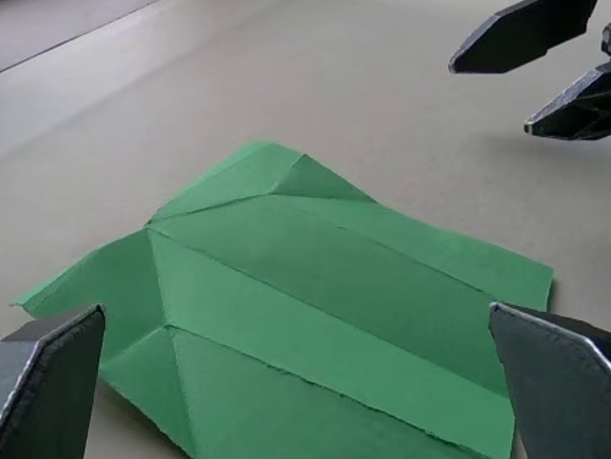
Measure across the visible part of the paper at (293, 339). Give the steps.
True size ≈ 15.4 cm
Opposite edges: (100, 250), (512, 440)
Size in the image = sqrt((512 - 100)^2 + (440 - 250)^2) = 454 px
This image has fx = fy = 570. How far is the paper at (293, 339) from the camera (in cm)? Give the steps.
Distance = focal length * true size / size in the image = 570 * 15.4 / 454 = 19.3 cm
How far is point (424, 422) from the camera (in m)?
0.175
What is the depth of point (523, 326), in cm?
9.2
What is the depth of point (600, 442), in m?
0.071
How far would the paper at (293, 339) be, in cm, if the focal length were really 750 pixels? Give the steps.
Distance = focal length * true size / size in the image = 750 * 15.4 / 454 = 25.4 cm
